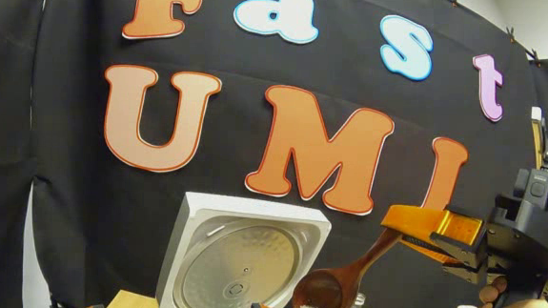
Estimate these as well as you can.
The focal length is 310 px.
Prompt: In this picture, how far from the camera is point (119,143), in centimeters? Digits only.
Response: 76.8

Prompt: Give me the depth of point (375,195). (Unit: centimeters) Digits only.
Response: 82.3

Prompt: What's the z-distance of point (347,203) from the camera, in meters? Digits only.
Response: 0.812

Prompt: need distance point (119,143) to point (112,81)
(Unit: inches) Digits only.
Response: 8.2

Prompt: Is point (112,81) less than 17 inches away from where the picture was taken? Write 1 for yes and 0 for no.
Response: 0

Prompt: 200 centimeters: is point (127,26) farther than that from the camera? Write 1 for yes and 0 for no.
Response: 0

